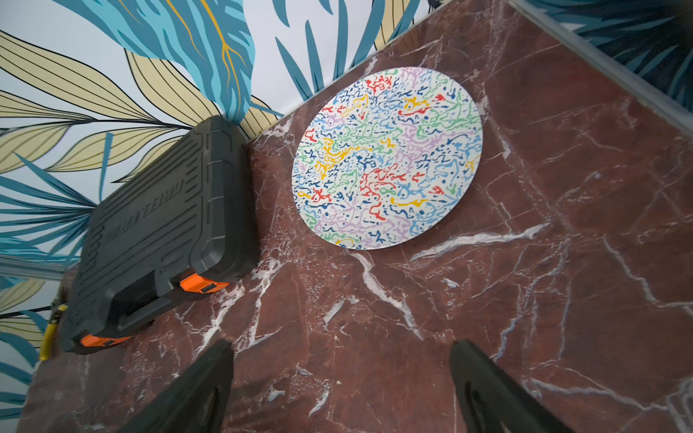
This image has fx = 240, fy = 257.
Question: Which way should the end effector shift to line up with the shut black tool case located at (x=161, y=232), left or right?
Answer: It's left for the shut black tool case located at (x=161, y=232).

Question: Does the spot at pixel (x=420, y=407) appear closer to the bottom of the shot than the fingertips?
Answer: Yes.

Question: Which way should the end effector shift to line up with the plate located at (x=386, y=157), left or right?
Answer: It's right for the plate located at (x=386, y=157).

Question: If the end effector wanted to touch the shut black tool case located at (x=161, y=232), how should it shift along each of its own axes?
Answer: Measured from the fingertips in the tool frame, the shut black tool case located at (x=161, y=232) lies 27.4 centimetres left, 10.1 centimetres down and 25.2 centimetres forward.

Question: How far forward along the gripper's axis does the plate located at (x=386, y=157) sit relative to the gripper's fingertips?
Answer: Approximately 26.0 centimetres.

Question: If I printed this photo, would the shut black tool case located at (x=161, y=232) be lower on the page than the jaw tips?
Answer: No.

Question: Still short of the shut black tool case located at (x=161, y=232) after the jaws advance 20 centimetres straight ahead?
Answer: yes

